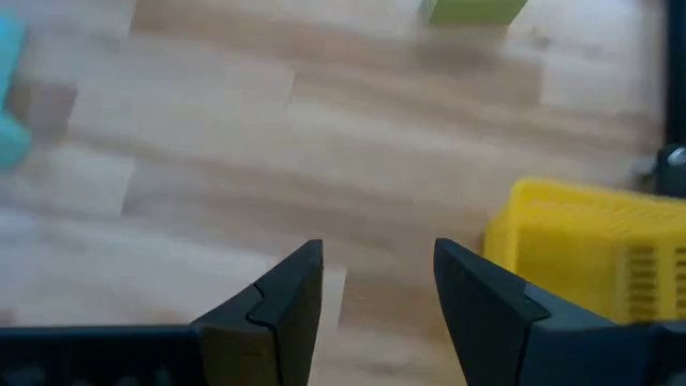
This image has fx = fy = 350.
The arm's lateral step to align the jaws with the yellow bin @ [580, 241] is 5.5 in right.
The yellow bin @ [580, 241] is at a depth of 8.8 in.
